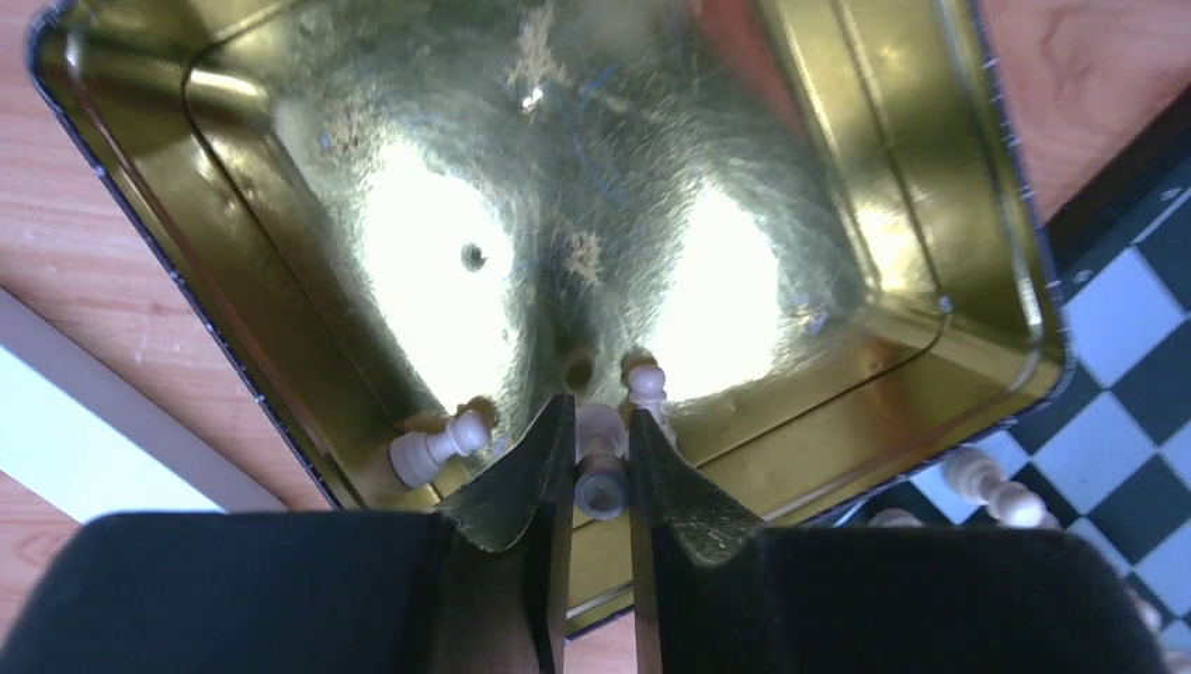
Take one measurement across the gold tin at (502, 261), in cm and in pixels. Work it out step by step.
Actual size: about 18.8 cm
Edges: (163, 261), (1042, 261)
Size in the image = 1042 - 163 = 879 px
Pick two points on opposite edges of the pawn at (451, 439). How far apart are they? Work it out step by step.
Actual size: about 2.8 cm
Edges: (395, 468), (484, 424)
Size in the image = sqrt((484 - 395)^2 + (468 - 424)^2) = 99 px
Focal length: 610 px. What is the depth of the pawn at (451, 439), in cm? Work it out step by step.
Distance = focal length * actual size / size in the image = 610 * 2.8 / 99 = 17.3 cm
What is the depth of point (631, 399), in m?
0.188
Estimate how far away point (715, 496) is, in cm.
8.9
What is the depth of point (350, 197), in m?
0.170
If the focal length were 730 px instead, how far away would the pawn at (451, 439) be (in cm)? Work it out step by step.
Distance = focal length * actual size / size in the image = 730 * 2.8 / 99 = 20.6 cm
